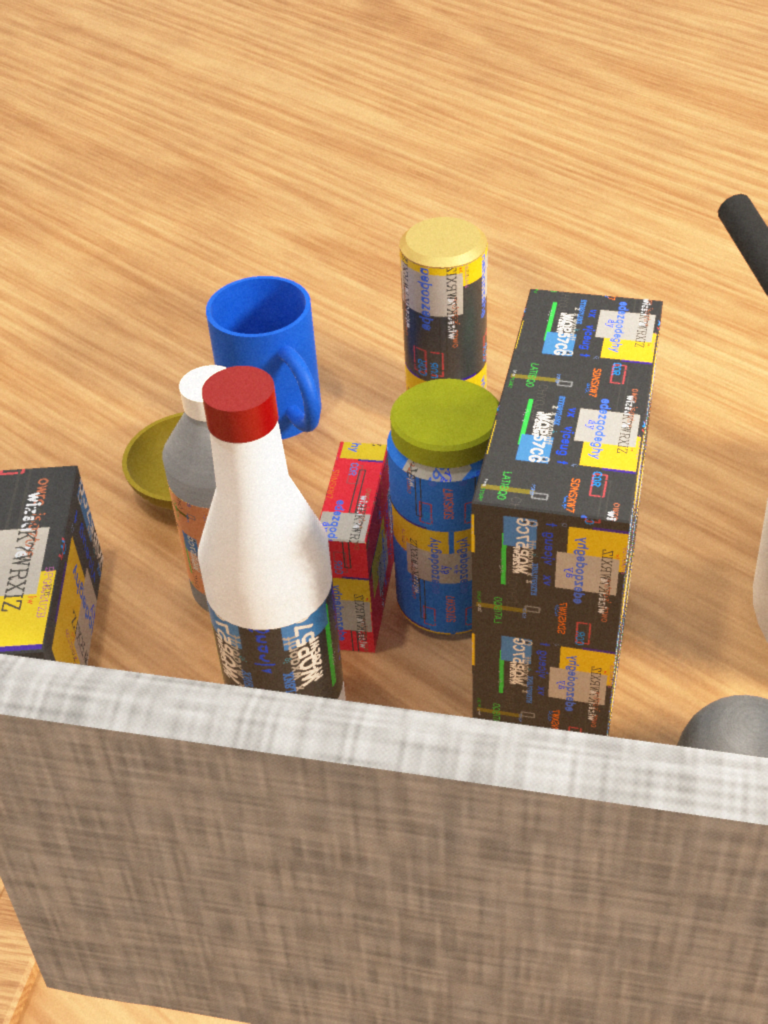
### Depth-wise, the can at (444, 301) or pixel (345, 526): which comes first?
pixel (345, 526)

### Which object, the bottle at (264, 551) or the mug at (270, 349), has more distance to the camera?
the mug

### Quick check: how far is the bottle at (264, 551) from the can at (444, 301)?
approximately 27.6 cm

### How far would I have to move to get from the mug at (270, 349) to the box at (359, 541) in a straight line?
approximately 19.5 cm

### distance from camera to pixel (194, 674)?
approximately 73.4 cm

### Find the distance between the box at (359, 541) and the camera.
approximately 67.8 cm

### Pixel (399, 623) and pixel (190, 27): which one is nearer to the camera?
pixel (399, 623)

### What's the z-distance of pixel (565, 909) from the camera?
approximately 37.2 cm

